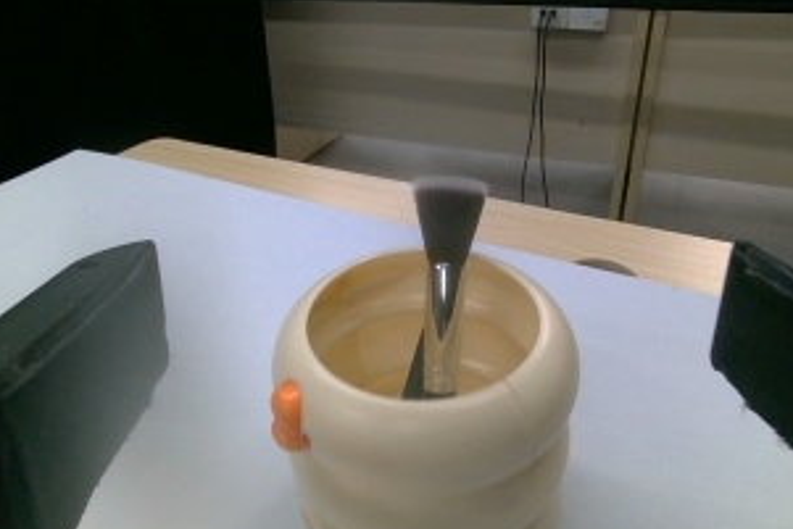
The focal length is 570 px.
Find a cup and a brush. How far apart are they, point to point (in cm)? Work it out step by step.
Cup: pixel (438, 467), depth ≈ 15.6 cm
Brush: pixel (451, 196), depth ≈ 20.0 cm
Offset in the image plane ≈ 7.7 cm
Depth offset = 20.0 - 15.6 = 4.4 cm
Total distance = √(offset in the image plane² + depth offset²) = √(7.7² + 4.4²) = 8.9 cm
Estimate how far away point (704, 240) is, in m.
0.426
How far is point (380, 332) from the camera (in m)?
0.242
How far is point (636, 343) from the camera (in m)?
0.311
